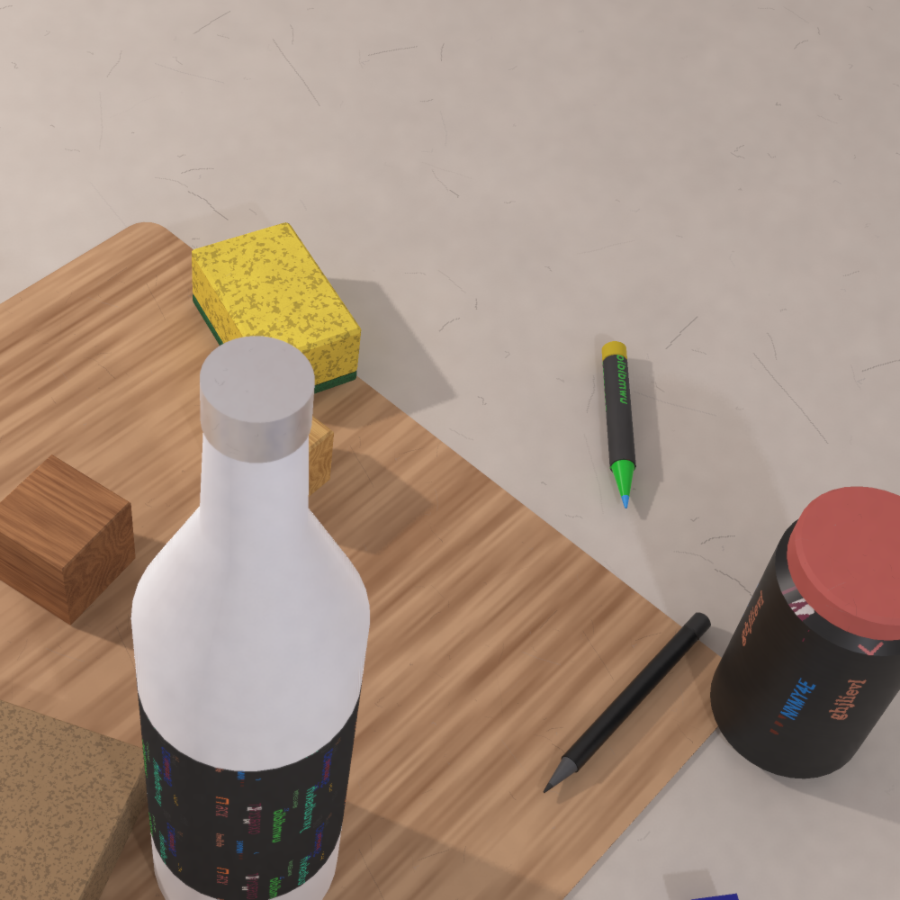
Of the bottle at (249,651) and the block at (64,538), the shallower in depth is the bottle.
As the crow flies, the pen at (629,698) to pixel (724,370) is 0.23 m.
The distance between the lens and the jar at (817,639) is 0.60 m.
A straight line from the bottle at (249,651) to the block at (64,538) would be 0.24 m long.
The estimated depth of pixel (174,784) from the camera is 0.52 m.
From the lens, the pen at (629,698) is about 0.69 m away.
